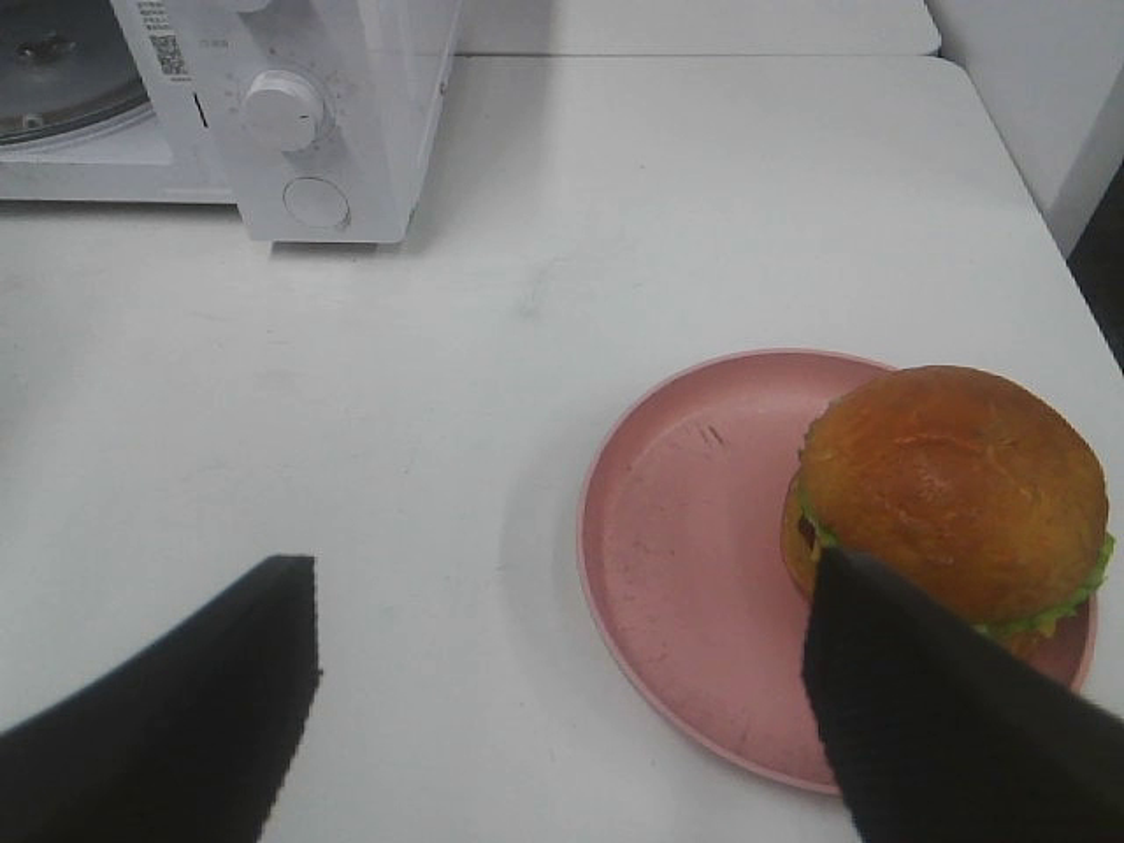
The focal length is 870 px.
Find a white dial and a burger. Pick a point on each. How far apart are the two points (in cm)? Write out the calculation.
White dial: at (283, 104), depth ~ 43.5 cm
Burger: at (938, 469), depth ~ 28.9 cm
Gap in the image plane ~ 30.9 cm
Depth gap = 43.5 - 28.9 = 14.6 cm
Straight-line distance = sqrt(gap in the image plane**2 + depth gap**2) = sqrt(30.9**2 + 14.6**2) = 34.2 cm
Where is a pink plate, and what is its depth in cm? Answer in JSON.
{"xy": [696, 605], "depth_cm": 37.8}
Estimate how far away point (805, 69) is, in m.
0.67
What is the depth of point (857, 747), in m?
0.10
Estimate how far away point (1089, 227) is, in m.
0.56
